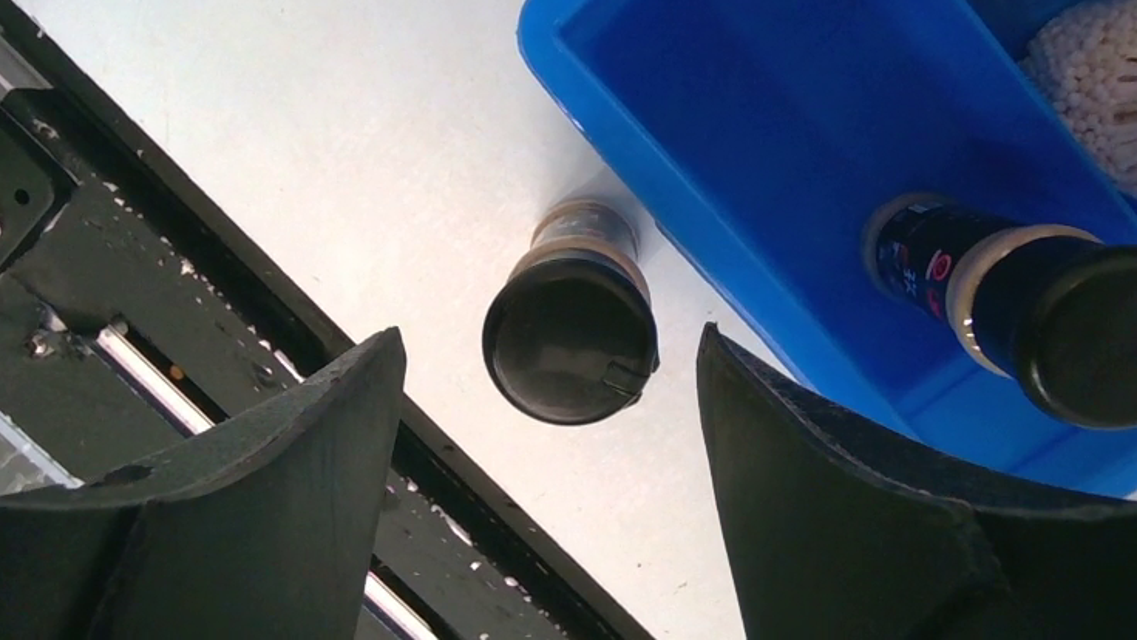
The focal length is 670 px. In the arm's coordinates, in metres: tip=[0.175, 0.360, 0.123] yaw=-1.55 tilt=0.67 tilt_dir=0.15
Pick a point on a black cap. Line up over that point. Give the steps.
Black cap: at (570, 337)
Where the gripper would land: (550, 338)
Offset right in the image ≈ 0.005 m
Offset up in the image ≈ 0.000 m
Image right, in the arm's axes = (cos(yaw), sin(yaw)) = (cos(-1.55), sin(-1.55)) = (0.021, -1.000)
Image up, in the arm's axes = (-sin(yaw), cos(yaw)) = (1.000, 0.021)
Move = offset right · image right + offset up · image up = 0.005 · (0.021, -1.000) + 0.000 · (1.000, 0.021) = (0.000, -0.005) m
New position = tip + move = (0.175, 0.360) + (0.000, -0.005) = (0.175, 0.355) m
Distance to move = √(0.000² + (-0.005)²) = 0.005 m
Already lined up (within 0.02 m)? 0.005 < 0.02, so yes
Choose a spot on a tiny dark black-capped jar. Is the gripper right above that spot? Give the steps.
Tiny dark black-capped jar: at (1071, 311)
Where the gripper would land: (550, 338)
Offset right in the image ≈ 0.110 m
Offset up in the image ≈ 0.011 m
Image right, in the arm's axes = (cos(yaw), sin(yaw)) = (cos(-1.55), sin(-1.55)) = (0.021, -1.000)
Image up, in the arm's axes = (-sin(yaw), cos(yaw)) = (1.000, 0.021)
Move = offset right · image right + offset up · image up = 0.110 · (0.021, -1.000) + 0.011 · (1.000, 0.021) = (0.013, -0.110) m
New position = tip + move = (0.175, 0.360) + (0.013, -0.110) = (0.188, 0.250) m
Distance to move = √(0.013² + (-0.110)²) = 0.111 m
Lined up (within 0.02 m)? 0.111 ≥ 0.02, so no
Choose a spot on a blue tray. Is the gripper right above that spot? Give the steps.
Blue tray: at (779, 74)
Where the gripper would land: (550, 338)
Offset right in the image ≈ 0.069 m
Offset up in the image ≈ 0.064 m
Image right, in the arm's axes = (cos(yaw), sin(yaw)) = (cos(-1.55), sin(-1.55)) = (0.021, -1.000)
Image up, in the arm's axes = (-sin(yaw), cos(yaw)) = (1.000, 0.021)
Move = offset right · image right + offset up · image up = 0.069 · (0.021, -1.000) + 0.064 · (1.000, 0.021) = (0.065, -0.068) m
New position = tip + move = (0.175, 0.360) + (0.065, -0.068) = (0.240, 0.292) m
Distance to move = √(0.065² + (-0.068)²) = 0.094 m
Lined up (within 0.02 m)? 0.094 ≥ 0.02, so no
